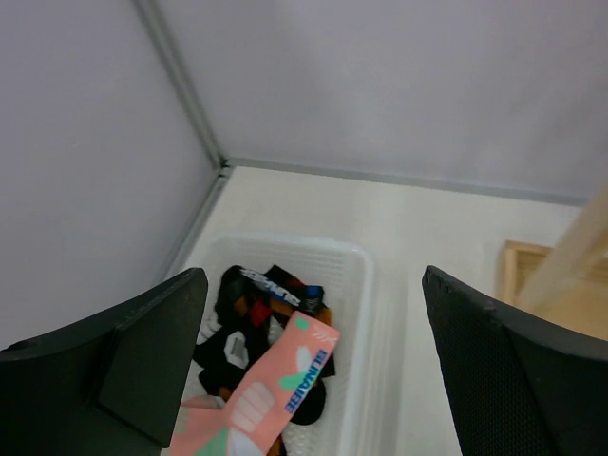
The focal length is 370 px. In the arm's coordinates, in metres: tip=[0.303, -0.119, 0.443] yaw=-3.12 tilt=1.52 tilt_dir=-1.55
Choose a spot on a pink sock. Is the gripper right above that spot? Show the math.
Pink sock: pixel (258, 410)
Where the gripper would land: (341, 424)
Offset right in the image ~ -0.106 m
Offset up in the image ~ 0.024 m
Image right, in the arm's axes = (cos(yaw), sin(yaw)) = (cos(-3.12), sin(-3.12)) = (-1.000, -0.022)
Image up, in the arm's axes = (-sin(yaw), cos(yaw)) = (0.022, -1.000)
Move = offset right * image right + offset up * image up = -0.106 * (-1.000, -0.022) + 0.024 * (0.022, -1.000) = (0.107, -0.022) m
Goal = tip + move = (0.303, -0.119) + (0.107, -0.022) = (0.410, -0.141) m
Length of the move = sqrt(0.107**2 + (-0.022)**2) = 0.109 m
Lined up (within 0.02 m)? 0.109 >= 0.02, so no
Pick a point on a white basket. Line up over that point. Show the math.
White basket: pixel (334, 265)
Where the gripper would land: (341, 424)
Offset right in the image ~ -0.001 m
Offset up in the image ~ 0.221 m
Image right, in the arm's axes = (cos(yaw), sin(yaw)) = (cos(-3.12), sin(-3.12)) = (-1.000, -0.022)
Image up, in the arm's axes = (-sin(yaw), cos(yaw)) = (0.022, -1.000)
Move = offset right * image right + offset up * image up = -0.001 * (-1.000, -0.022) + 0.221 * (0.022, -1.000) = (0.006, -0.221) m
Goal = tip + move = (0.303, -0.119) + (0.006, -0.221) = (0.309, -0.340) m
Length of the move = sqrt(0.006**2 + (-0.221)**2) = 0.221 m
Already lined up (within 0.02 m)? 0.221 >= 0.02, so no
